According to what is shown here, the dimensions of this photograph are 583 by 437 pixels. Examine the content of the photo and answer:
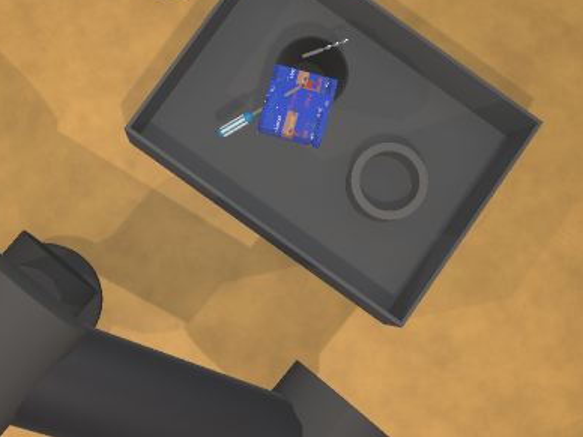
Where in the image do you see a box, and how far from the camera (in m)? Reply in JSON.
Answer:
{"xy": [296, 107], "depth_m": 1.225}

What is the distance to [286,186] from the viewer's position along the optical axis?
133.3 cm

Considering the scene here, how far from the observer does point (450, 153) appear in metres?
1.357

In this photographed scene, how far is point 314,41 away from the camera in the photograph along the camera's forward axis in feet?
4.193

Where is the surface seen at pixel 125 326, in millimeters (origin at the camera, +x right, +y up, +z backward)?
(-210, -137, -1304)

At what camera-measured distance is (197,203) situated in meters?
1.324

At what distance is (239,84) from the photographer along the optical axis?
1.336 m

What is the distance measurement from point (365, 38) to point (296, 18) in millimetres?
94

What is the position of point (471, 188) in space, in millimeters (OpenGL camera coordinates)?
(233, 39, -1357)

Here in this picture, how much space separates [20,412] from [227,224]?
654 millimetres

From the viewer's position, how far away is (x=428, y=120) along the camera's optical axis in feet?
4.453

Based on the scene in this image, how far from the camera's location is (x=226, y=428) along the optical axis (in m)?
0.780

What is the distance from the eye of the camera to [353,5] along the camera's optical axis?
4.204 feet
